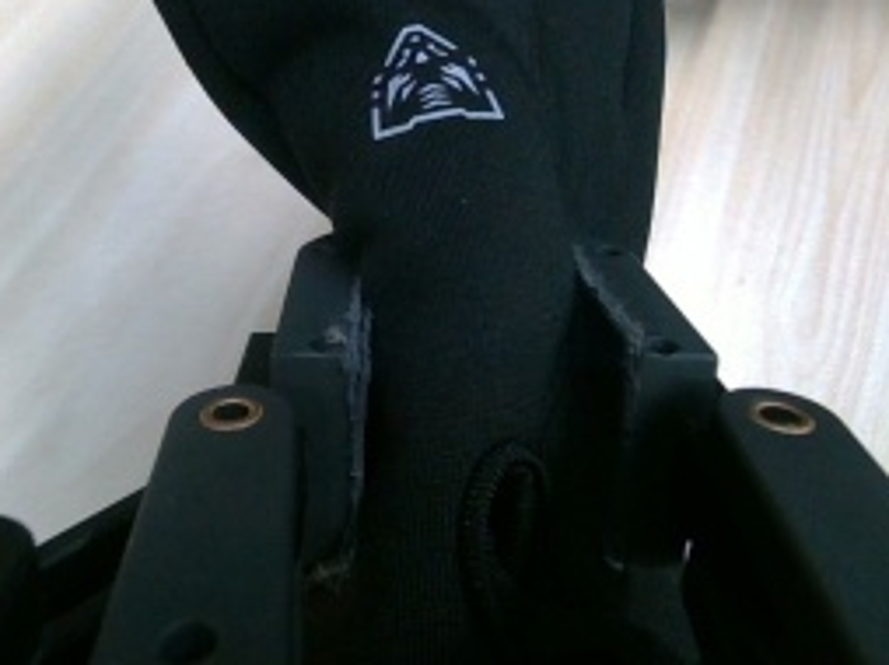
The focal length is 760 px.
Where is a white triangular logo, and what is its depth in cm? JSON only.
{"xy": [439, 82], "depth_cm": 9.8}
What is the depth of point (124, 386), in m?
0.201
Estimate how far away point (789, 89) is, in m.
0.285
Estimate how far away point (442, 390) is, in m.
0.085
